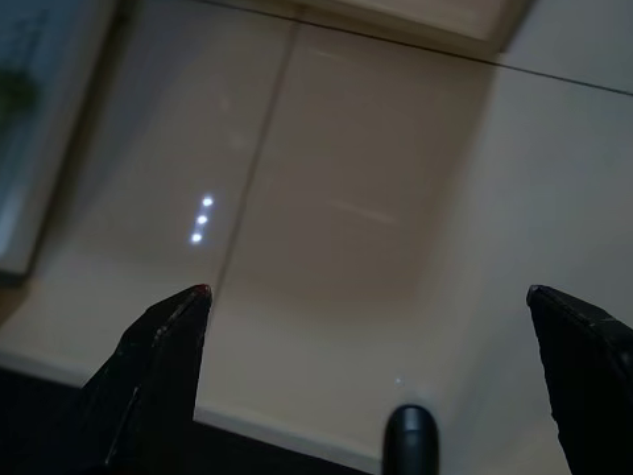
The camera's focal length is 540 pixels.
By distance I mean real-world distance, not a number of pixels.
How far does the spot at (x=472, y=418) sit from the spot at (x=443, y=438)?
4.3 centimeters.

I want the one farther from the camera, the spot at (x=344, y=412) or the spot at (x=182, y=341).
The spot at (x=344, y=412).

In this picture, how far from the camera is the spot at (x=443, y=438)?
64.5 centimeters.

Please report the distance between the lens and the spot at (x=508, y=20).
59.4 centimeters.

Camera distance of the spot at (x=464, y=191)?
69.9 centimeters.

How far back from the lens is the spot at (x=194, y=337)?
9.9 centimeters.

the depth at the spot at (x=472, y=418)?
64.4 centimeters.

